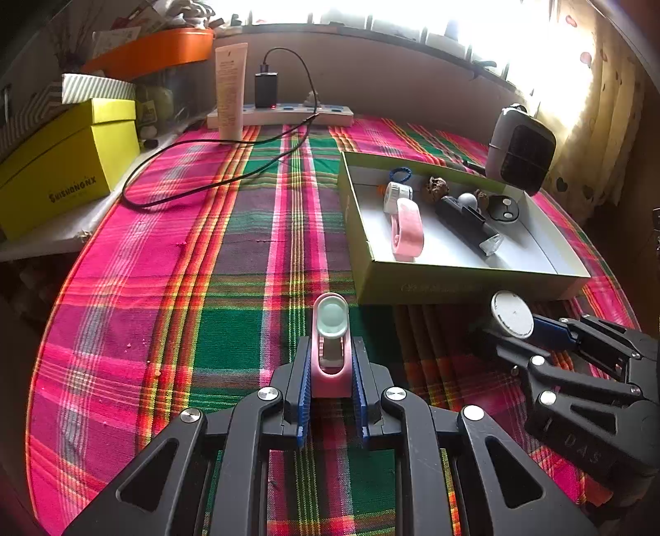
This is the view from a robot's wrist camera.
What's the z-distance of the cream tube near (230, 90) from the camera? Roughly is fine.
Roughly 241 millimetres.
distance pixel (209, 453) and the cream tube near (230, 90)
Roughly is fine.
Close to 360 millimetres.
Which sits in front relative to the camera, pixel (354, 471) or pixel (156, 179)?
Pixel (354, 471) sits closer.
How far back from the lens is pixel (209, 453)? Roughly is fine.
Somewhere near 61 millimetres.
